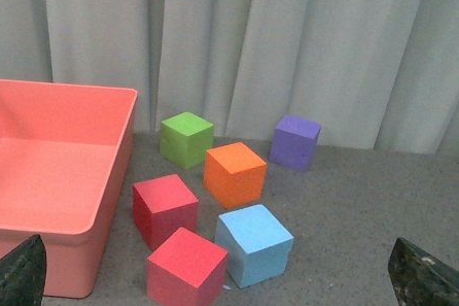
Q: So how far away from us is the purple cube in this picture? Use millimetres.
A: 632
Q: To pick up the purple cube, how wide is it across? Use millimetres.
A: 65
